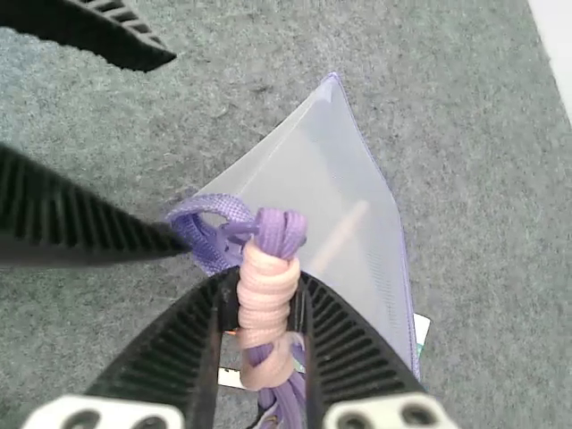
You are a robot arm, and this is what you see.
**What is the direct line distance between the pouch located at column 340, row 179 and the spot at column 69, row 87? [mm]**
201 mm.

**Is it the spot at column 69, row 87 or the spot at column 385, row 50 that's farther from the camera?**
The spot at column 385, row 50.

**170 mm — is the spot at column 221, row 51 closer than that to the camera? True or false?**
False.

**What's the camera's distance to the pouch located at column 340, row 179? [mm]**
318 mm.

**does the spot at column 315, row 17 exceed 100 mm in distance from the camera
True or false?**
True.

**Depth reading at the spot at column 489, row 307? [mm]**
360 mm.

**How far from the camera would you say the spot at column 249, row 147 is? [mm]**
306 mm.

